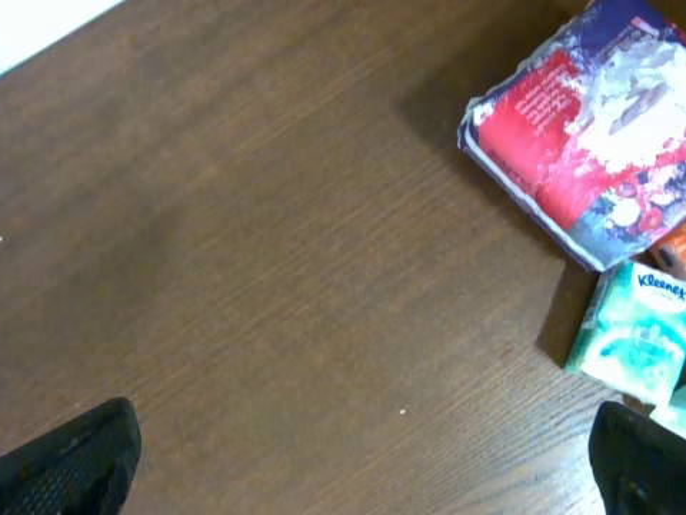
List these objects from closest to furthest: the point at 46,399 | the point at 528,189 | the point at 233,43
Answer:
the point at 528,189 < the point at 46,399 < the point at 233,43

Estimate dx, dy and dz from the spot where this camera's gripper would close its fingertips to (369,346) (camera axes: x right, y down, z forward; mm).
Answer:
(13, 21, 195)

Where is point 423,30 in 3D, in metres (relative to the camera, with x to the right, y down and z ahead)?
(0.058, -0.161, 0.326)

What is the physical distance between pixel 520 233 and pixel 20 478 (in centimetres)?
28.7

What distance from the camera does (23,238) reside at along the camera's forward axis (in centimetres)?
30.9

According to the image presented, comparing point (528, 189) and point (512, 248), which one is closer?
point (528, 189)

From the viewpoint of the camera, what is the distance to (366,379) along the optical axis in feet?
0.939

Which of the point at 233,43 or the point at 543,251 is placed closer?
the point at 543,251

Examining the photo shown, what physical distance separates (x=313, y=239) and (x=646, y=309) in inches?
8.00

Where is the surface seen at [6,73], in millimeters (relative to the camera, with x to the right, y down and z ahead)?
(-234, -128, 329)

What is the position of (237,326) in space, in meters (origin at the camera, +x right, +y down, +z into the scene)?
(-0.065, 0.043, 0.294)

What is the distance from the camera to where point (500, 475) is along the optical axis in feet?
0.899

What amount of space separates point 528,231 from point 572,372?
0.306ft

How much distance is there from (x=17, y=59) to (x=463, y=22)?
0.312 metres

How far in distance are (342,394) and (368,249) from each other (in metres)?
0.092

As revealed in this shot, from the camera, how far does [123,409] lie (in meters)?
0.092

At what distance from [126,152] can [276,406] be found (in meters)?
0.196

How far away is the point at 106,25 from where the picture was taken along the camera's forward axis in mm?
334

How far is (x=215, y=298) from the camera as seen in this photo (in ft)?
0.977

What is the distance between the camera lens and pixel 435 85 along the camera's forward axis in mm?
319

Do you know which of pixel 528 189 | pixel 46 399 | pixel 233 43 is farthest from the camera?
pixel 233 43

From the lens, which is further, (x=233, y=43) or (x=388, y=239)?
(x=233, y=43)

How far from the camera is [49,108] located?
1.064 ft

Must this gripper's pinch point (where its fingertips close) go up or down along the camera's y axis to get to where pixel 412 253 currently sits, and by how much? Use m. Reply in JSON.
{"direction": "up", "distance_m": 0.037}

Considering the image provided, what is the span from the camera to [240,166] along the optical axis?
1.025ft

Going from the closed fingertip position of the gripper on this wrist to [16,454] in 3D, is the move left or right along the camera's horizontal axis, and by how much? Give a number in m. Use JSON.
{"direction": "left", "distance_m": 0.053}

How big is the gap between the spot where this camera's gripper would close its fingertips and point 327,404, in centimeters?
19.8
